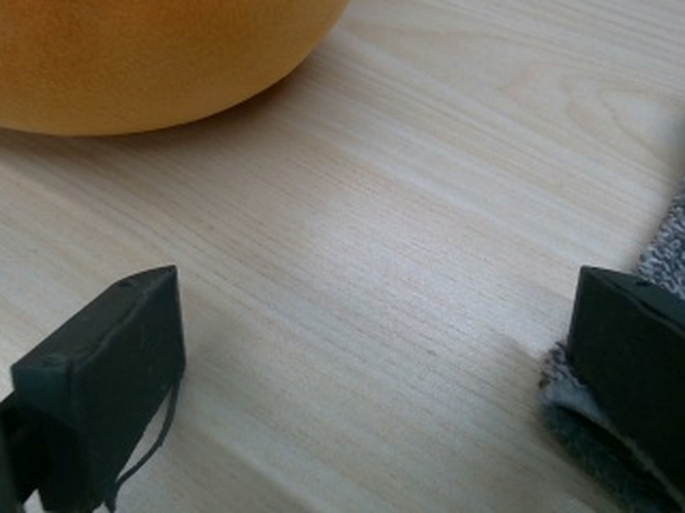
point <407, 313> camera depth: 111mm.
point <3, 340> depth (from camera): 101mm.
which farther point <52, 270> vs point <638, 195>: Point <638, 195>.
farther from viewpoint point <414, 165> vs point <200, 471>: Point <414, 165>.
